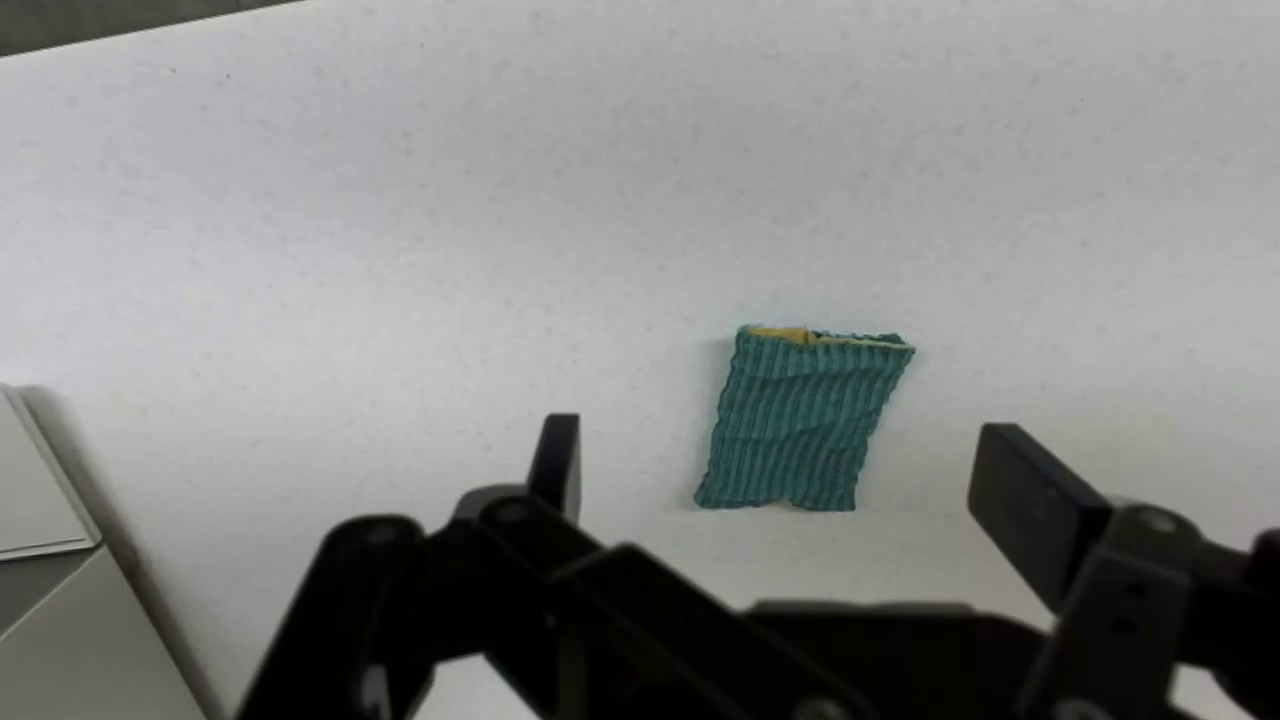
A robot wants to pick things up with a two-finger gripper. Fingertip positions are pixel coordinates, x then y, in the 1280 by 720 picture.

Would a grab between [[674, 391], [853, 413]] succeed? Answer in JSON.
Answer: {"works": false, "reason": "finger_hits_object"}

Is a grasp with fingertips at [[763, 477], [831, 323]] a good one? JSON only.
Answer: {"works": false, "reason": "finger_hits_object"}

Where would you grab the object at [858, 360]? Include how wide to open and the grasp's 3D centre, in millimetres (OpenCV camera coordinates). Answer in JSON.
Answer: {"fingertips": [[703, 405], [878, 433]], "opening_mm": 90, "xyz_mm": [74, 28, 370]}

